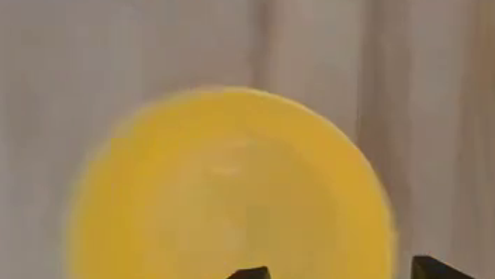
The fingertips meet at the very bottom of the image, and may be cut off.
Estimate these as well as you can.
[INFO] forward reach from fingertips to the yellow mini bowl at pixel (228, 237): 0.089 m.
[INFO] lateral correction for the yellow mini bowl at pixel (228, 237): Left.
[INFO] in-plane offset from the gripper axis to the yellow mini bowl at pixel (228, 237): Left: 0.040 m, down: 0.033 m.
